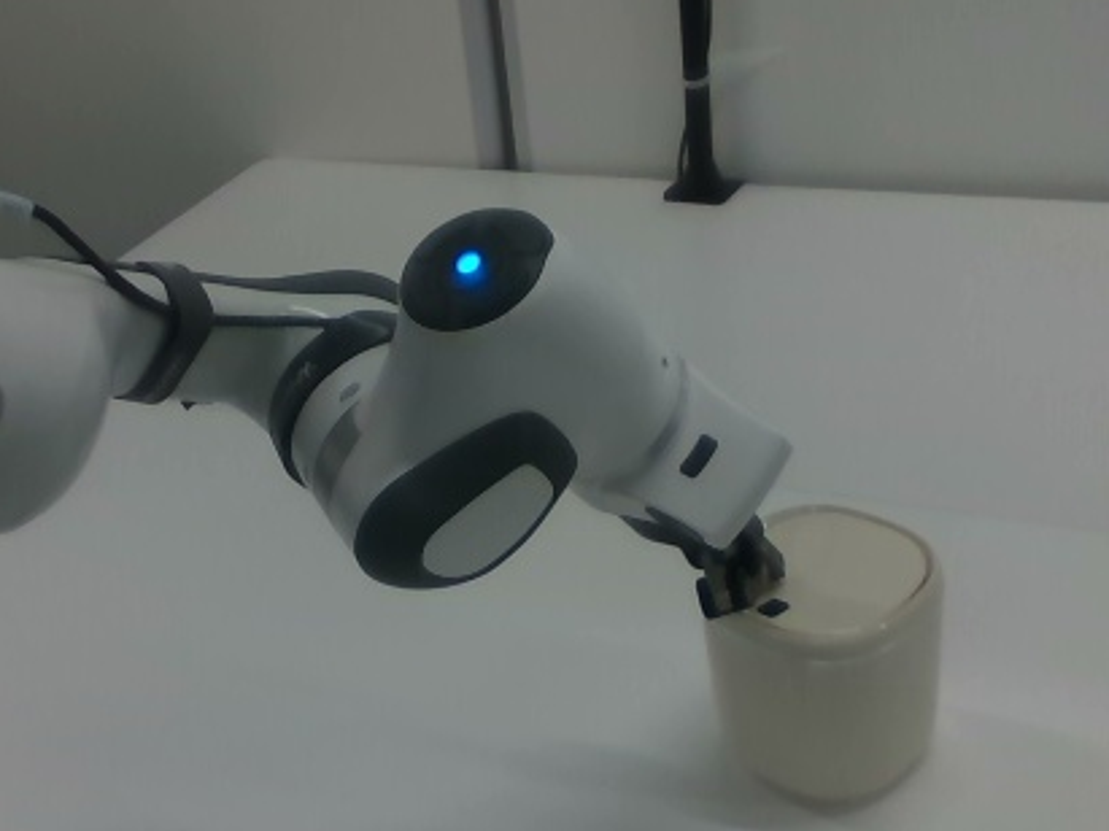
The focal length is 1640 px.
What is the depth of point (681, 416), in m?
0.791
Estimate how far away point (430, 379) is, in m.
0.716
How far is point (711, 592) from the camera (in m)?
0.892
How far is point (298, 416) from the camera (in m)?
0.777
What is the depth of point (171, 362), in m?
0.756
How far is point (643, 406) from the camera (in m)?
0.771
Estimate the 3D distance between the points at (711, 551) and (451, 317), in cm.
24.7
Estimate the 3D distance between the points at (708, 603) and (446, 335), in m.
0.270
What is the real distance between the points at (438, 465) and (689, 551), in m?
0.206
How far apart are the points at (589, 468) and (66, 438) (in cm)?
27.5
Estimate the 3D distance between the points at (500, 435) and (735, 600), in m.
0.221
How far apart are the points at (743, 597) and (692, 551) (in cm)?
3.8
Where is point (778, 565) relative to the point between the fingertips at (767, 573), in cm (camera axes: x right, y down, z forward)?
0.4, -0.5, -1.4
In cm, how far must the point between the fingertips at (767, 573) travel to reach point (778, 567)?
1.7
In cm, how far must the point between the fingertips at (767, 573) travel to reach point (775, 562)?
1.9
